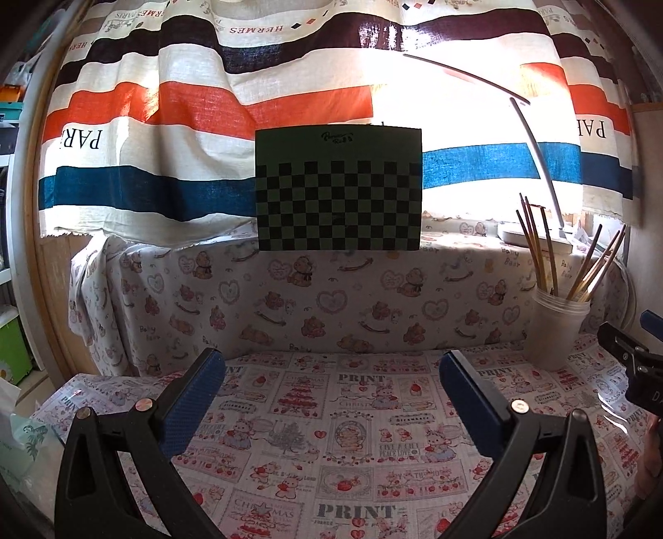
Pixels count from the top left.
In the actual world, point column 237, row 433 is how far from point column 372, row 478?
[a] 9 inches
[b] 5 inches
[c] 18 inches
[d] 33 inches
[b]
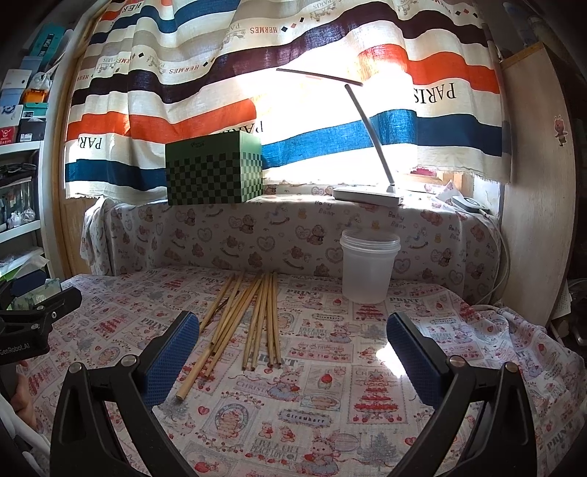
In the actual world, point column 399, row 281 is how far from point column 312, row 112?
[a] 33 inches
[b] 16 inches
[b]
